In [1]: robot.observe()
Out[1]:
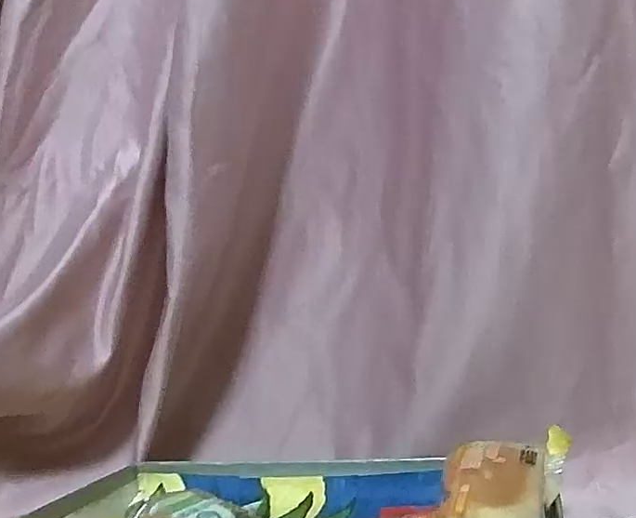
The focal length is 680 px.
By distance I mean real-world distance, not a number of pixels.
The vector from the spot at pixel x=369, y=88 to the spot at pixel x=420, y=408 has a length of 30.4 cm.
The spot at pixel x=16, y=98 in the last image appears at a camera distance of 63.1 cm.
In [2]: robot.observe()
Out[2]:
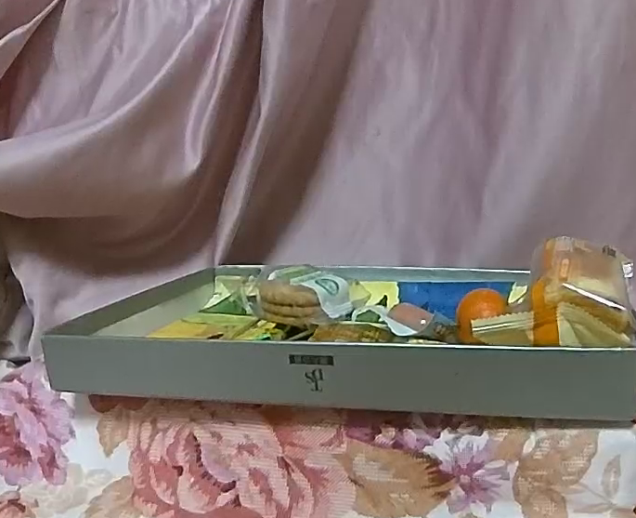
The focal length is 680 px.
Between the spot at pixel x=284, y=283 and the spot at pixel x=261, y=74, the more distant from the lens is the spot at pixel x=261, y=74.
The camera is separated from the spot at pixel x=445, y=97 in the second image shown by 65.8 cm.
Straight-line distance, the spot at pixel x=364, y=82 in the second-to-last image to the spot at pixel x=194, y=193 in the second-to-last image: 20.5 cm.
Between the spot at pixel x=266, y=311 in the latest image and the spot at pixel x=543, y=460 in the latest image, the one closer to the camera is the spot at pixel x=543, y=460 in the latest image.
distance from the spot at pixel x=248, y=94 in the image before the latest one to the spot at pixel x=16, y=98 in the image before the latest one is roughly 24.0 cm
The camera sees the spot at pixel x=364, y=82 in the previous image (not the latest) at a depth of 65.5 cm.
